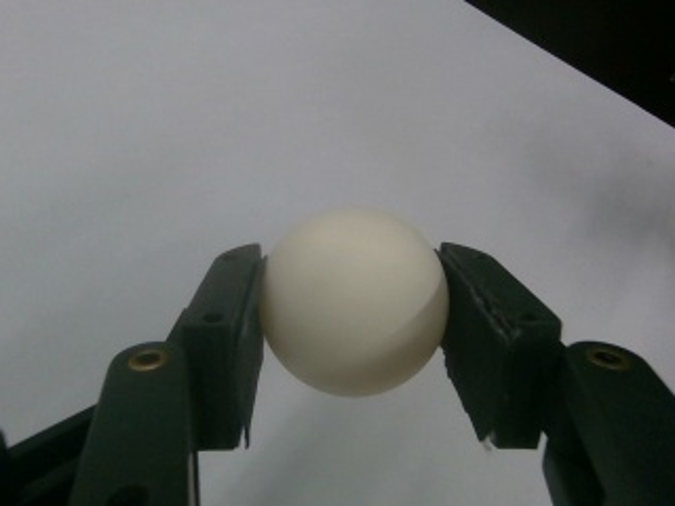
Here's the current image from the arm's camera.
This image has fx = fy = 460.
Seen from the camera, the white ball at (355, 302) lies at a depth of 7.3 cm.
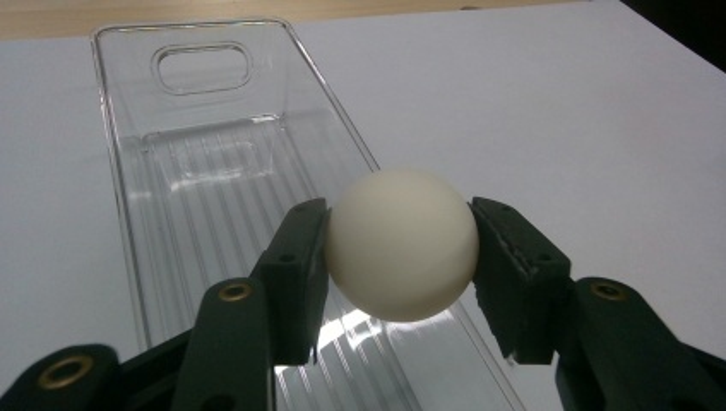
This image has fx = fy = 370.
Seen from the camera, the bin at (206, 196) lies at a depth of 22.5 cm.
